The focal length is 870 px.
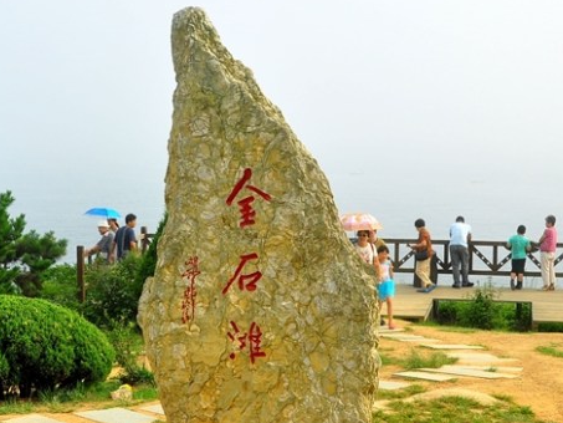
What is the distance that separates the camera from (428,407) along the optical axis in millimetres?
7509

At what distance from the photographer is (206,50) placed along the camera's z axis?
17.8 ft

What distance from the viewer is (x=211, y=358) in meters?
5.12

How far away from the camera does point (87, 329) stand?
8.49m

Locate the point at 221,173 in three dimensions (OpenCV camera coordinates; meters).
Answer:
(-0.36, -0.23, 5.23)

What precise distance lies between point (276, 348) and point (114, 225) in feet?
44.9

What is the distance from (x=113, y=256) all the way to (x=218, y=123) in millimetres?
12118

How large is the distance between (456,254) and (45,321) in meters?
12.2

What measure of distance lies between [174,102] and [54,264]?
1171cm

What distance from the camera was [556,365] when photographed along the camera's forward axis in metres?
9.95

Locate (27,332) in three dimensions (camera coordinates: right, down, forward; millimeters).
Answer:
(-2343, 1120, 7908)

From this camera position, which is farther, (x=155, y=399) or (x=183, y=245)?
(x=155, y=399)

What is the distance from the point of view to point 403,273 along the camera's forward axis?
20.9 m

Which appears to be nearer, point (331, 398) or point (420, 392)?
point (331, 398)

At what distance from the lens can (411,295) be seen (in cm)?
1759

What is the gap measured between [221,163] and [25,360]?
148 inches

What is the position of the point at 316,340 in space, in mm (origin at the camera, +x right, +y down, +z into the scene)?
(204, 756, 5057)

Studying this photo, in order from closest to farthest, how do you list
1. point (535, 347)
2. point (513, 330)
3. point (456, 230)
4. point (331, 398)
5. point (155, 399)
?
point (331, 398)
point (155, 399)
point (535, 347)
point (513, 330)
point (456, 230)

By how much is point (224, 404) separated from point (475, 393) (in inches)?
146

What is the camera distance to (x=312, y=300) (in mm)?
5071

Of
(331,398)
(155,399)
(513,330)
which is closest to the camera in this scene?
(331,398)

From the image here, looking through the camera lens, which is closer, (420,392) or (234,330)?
(234,330)

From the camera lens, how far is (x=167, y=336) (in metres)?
5.19
